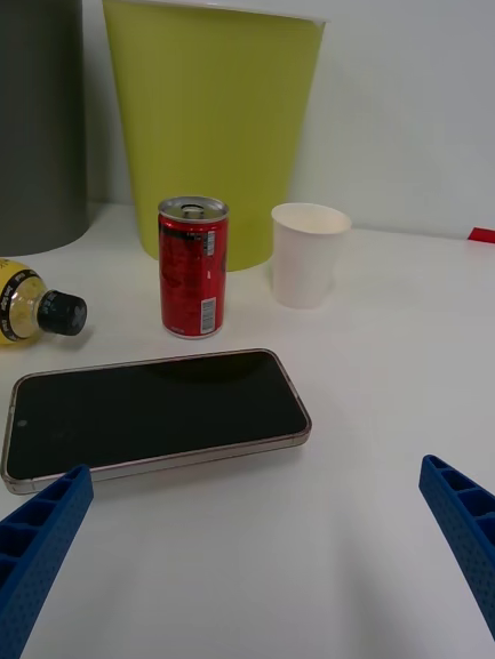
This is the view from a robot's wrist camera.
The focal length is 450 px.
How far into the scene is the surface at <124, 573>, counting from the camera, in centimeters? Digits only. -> 21
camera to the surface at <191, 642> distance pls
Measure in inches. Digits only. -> 8
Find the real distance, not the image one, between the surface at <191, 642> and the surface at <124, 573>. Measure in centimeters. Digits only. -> 5
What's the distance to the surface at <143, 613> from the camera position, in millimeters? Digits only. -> 200
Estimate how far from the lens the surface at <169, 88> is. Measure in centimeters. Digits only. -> 37
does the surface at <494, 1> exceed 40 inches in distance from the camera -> no
